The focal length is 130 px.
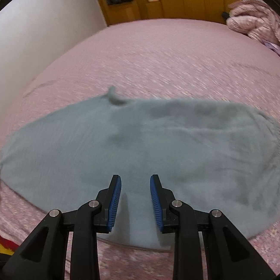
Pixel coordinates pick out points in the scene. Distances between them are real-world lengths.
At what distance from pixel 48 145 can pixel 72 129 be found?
0.060m

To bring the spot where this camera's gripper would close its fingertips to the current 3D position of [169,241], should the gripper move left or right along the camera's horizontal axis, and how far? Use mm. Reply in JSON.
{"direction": "right", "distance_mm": 31}

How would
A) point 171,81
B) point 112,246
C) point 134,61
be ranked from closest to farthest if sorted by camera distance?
point 112,246 → point 171,81 → point 134,61

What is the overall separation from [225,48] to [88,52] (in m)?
0.588

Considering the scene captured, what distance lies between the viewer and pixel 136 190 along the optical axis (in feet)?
0.453

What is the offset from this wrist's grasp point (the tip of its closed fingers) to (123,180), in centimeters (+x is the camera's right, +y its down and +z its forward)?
(-1.8, 0.6, 1.9)

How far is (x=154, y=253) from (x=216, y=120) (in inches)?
7.15

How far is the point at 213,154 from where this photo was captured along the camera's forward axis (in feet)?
0.459

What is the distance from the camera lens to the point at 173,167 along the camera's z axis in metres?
0.143

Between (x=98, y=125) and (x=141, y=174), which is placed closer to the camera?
(x=141, y=174)

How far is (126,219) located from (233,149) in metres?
0.151

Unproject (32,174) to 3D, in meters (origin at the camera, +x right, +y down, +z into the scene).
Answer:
(-0.196, 0.060, 0.178)

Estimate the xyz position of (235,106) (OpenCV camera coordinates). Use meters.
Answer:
(0.151, -0.054, 0.165)

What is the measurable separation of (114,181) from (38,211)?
0.161 metres

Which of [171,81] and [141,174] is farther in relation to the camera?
[171,81]

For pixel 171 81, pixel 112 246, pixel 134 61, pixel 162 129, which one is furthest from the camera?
pixel 134 61

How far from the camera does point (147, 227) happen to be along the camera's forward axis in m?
0.113

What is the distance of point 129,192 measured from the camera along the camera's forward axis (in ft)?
0.453

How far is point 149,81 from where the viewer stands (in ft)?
0.792

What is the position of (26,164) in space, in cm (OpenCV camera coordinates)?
(-22.8, 4.8, 19.3)

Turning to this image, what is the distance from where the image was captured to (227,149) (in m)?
0.139

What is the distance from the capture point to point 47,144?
20.5 cm

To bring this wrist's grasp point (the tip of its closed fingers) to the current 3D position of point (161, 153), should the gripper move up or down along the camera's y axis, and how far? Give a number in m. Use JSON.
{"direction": "up", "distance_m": 0.025}

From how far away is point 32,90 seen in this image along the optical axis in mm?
420

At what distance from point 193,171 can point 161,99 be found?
124 millimetres

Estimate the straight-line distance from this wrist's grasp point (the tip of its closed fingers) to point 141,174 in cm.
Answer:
1.9

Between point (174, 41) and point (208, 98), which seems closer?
point (208, 98)
